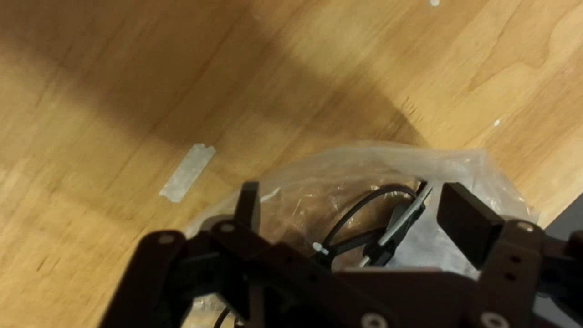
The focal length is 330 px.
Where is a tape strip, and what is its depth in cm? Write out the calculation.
Location: (187, 173)
Opposite edges: (168, 199), (206, 146)
Apparent span = √((206 − 168)² + (199 − 146)²) = 65 px
Actual span ≈ 4.1 cm
Depth = focal length × actual span ÷ apparent span = 330 × 4.1 ÷ 65 = 20.8 cm
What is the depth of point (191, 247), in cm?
11.0
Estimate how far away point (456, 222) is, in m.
0.146
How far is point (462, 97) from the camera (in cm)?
23.6
